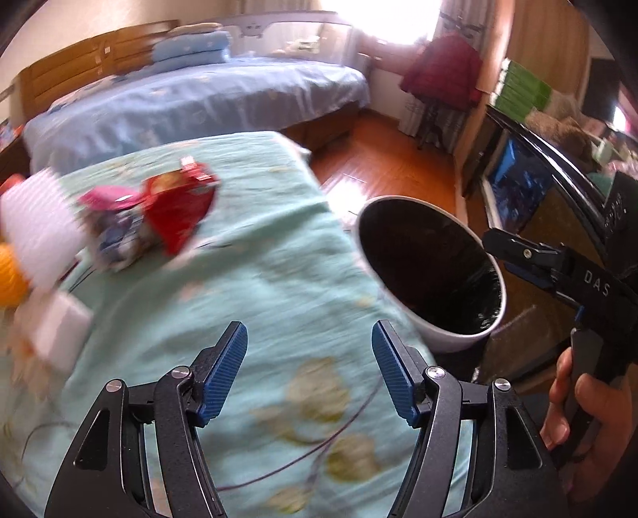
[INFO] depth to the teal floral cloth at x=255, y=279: 17 centimeters
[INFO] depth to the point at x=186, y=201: 17 centimeters
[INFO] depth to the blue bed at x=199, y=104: 47 centimeters
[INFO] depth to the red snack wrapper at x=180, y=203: 17 centimeters
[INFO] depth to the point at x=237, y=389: 12 centimeters
